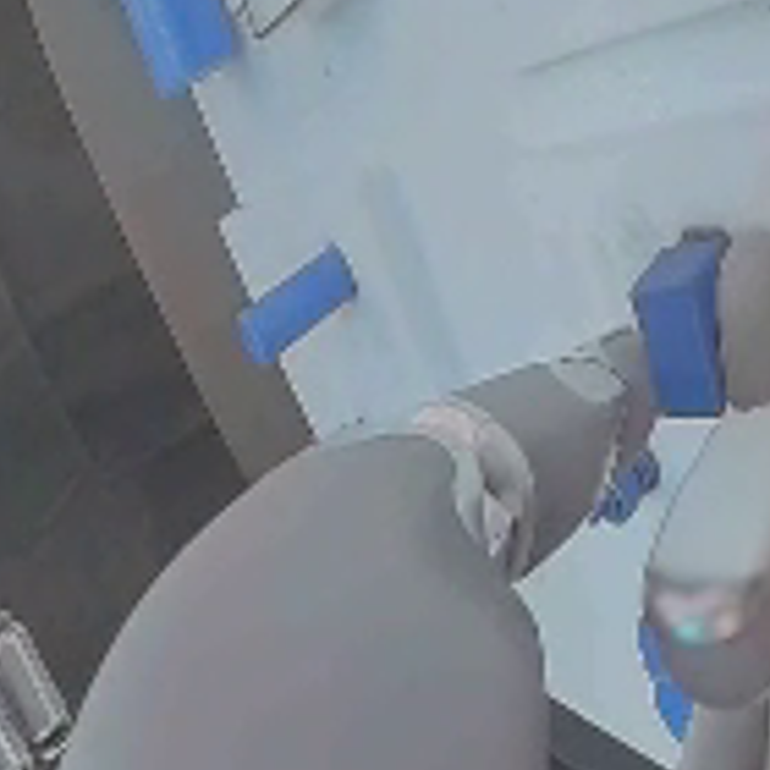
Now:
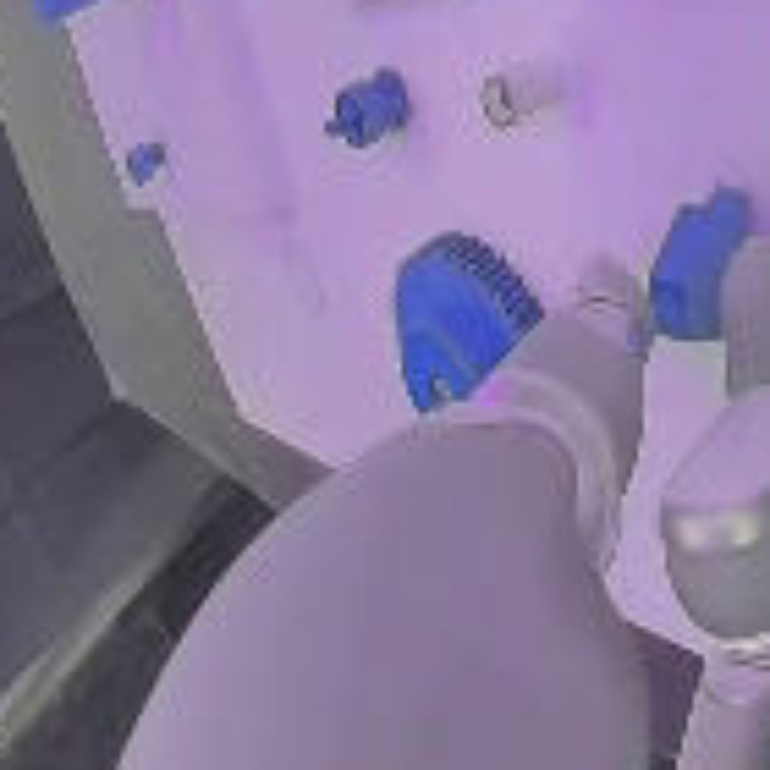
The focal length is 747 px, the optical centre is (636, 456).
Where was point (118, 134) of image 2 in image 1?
[312, 397]
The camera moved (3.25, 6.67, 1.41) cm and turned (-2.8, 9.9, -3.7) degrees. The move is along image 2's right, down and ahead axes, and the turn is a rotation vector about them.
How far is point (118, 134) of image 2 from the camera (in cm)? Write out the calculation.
In image 1: (312, 397)
Lens distortion: too large to triangulate
Depth by eye ≈ 27.3 cm
